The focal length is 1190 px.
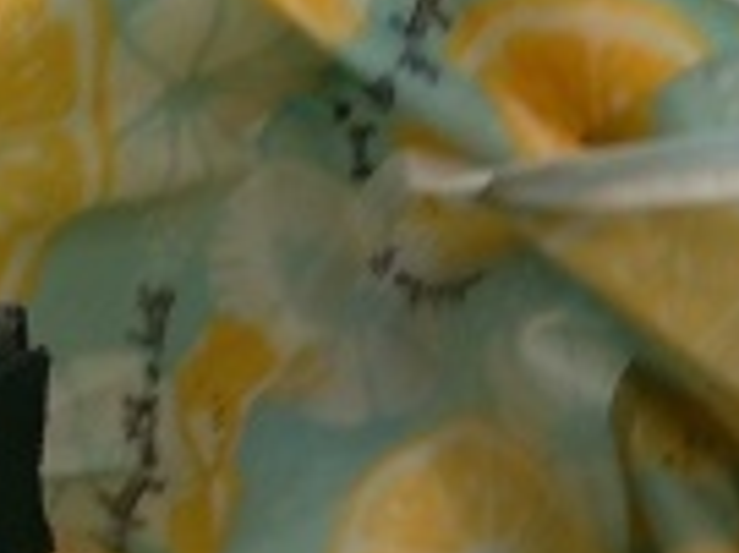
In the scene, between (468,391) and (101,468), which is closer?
(101,468)

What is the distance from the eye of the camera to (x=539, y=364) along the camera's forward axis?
16.4cm

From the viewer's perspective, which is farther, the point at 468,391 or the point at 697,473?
the point at 468,391

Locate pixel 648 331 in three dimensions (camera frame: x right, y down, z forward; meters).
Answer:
(0.034, 0.007, 0.146)

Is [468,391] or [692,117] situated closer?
[692,117]

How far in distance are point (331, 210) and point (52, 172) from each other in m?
0.049

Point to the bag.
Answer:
[500, 550]

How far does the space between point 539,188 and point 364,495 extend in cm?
7.5

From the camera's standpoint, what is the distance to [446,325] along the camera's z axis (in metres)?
0.191

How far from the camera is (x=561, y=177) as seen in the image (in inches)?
5.64

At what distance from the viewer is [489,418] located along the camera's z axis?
0.185 metres

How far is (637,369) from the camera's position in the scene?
0.166 metres

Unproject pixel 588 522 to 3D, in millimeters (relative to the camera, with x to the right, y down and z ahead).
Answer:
(32, 36, 174)

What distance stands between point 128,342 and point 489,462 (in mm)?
64

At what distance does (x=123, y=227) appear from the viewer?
0.163 meters

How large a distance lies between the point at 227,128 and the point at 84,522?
0.058 m

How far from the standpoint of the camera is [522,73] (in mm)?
148

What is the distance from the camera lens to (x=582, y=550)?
0.580ft
